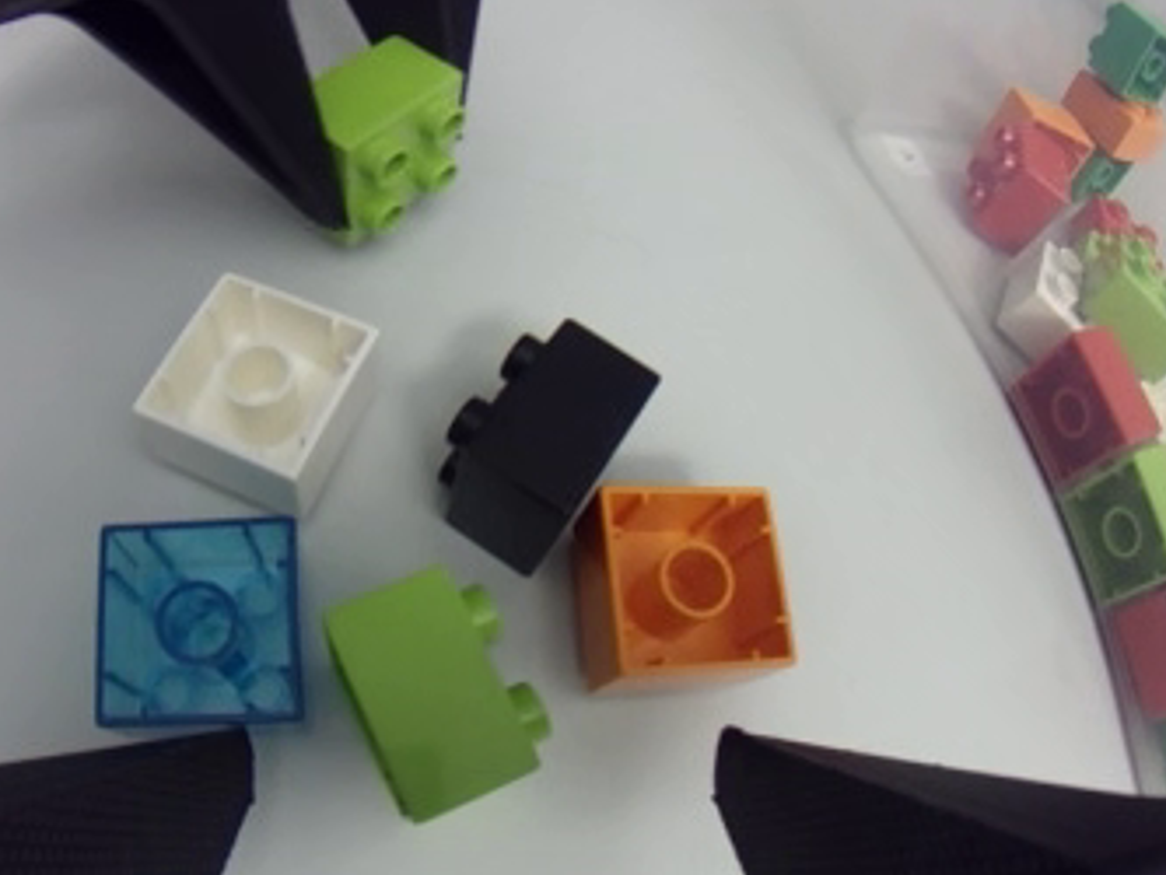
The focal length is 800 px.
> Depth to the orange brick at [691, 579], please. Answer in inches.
Roughly 5.3 in from the viewpoint.
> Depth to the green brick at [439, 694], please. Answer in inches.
Roughly 4.2 in from the viewpoint.
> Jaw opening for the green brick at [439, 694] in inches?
0.8 in, roughly.
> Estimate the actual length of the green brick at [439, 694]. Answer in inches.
About 1.2 in.
